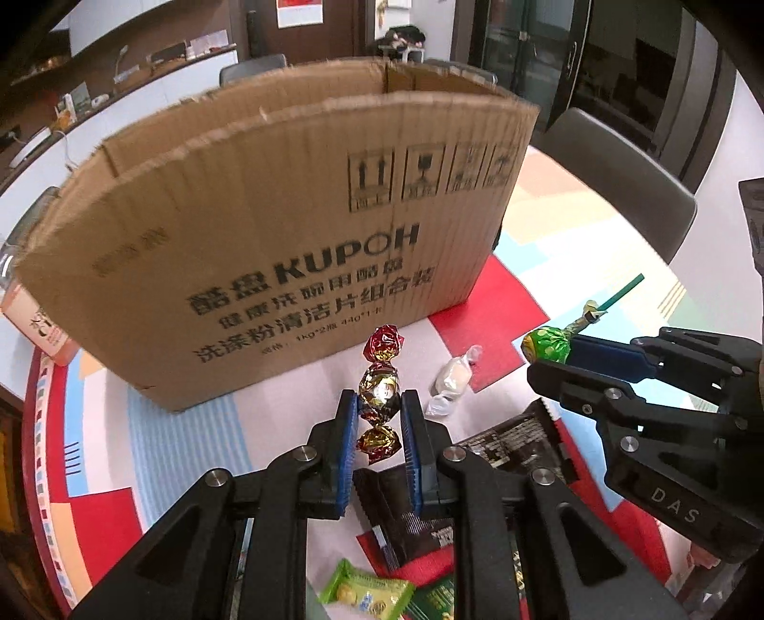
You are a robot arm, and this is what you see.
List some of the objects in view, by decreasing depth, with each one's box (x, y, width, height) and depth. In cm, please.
white wrapped candy: [425, 345, 58, 71], 17.3 cm
black snack packet: [459, 399, 119, 85], 14.6 cm
black snack packet: [353, 465, 100, 106], 12.2 cm
cardboard box: [17, 60, 520, 350], 8.8 cm

